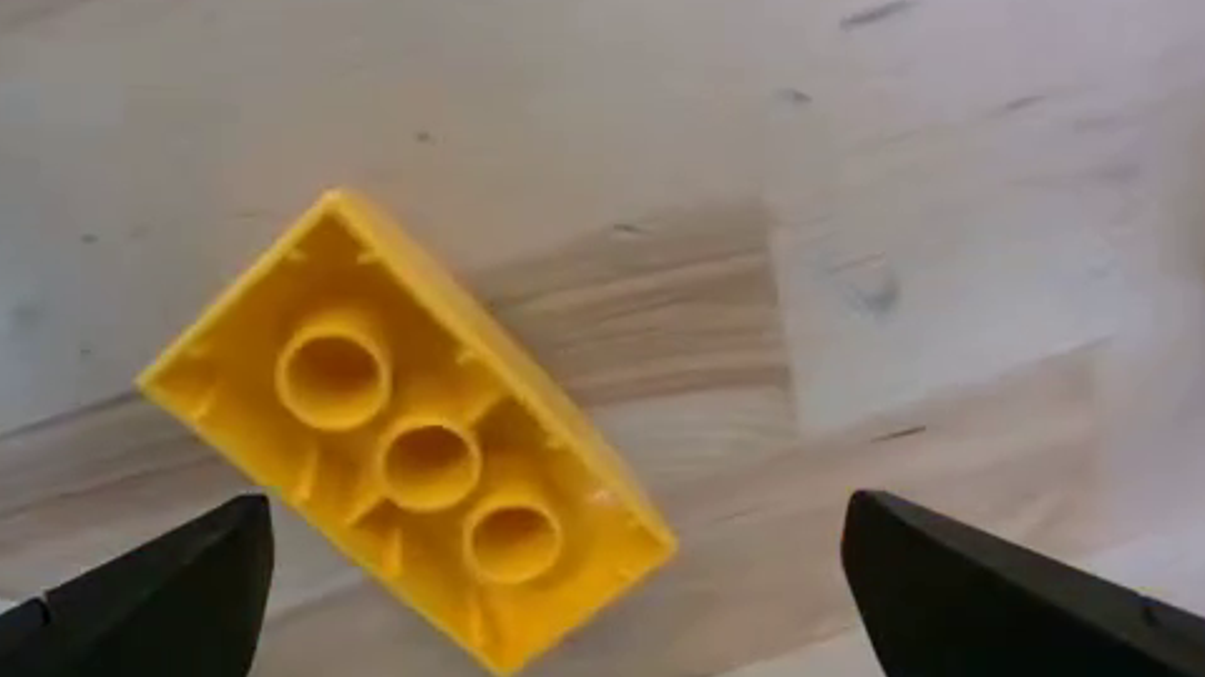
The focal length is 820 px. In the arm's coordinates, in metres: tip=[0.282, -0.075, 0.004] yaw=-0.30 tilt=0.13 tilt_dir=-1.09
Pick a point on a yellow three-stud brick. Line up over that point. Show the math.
Yellow three-stud brick: pixel (408, 499)
Where the gripper would land: (565, 525)
Gap right in the image ≈ -0.021 m
Gap up in the image ≈ 0.007 m
Image right, in the arm's axes = (cos(yaw), sin(yaw)) = (cos(-0.30), sin(-0.30)) = (0.955, -0.296)
Image up, in the arm's axes = (-sin(yaw), cos(yaw)) = (0.296, 0.955)
Move = gap right * image right + gap up * image up = -0.021 * (0.955, -0.296) + 0.007 * (0.296, 0.955) = (-0.018, 0.013) m
Target = tip + move = (0.282, -0.075) + (-0.018, 0.013) = (0.264, -0.062) m
Distance to move = sqrt((-0.018)^2 + 0.013^2) = 0.022 m
Already lined up (within 0.02 m)? 0.022 >= 0.02, so no
